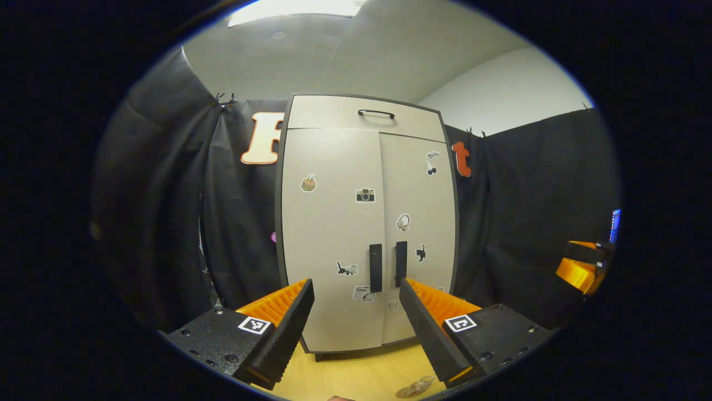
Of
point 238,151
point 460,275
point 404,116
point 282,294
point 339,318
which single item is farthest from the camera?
point 460,275

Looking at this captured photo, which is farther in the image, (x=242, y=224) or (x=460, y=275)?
(x=460, y=275)

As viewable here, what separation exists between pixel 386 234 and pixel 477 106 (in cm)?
180.7

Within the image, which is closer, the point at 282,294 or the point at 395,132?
the point at 282,294

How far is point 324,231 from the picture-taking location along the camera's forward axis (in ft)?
1.361

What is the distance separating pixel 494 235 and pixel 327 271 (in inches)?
45.10

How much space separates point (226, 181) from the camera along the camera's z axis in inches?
25.66

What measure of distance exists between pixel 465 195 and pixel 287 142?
1.065 metres

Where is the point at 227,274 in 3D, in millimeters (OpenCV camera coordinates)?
(-583, 368, 600)

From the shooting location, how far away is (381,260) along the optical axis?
420 millimetres

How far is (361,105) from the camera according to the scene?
47.4 cm

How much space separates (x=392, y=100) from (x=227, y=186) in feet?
2.566

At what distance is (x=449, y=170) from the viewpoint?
51.1 cm

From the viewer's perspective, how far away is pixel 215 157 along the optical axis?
0.615 m

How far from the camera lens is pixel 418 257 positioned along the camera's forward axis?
460mm

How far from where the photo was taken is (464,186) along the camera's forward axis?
995 millimetres

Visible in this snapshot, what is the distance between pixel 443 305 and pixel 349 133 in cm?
47.2

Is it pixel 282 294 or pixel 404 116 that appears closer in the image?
pixel 282 294

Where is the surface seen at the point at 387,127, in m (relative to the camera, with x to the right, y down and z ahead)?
(0.098, -0.256, 0.481)

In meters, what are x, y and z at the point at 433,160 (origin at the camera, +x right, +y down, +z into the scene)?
(0.247, -0.151, 0.502)

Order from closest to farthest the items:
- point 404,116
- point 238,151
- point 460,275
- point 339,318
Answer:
1. point 339,318
2. point 404,116
3. point 238,151
4. point 460,275

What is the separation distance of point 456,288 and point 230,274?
1.333m

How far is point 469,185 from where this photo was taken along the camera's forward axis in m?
1.005
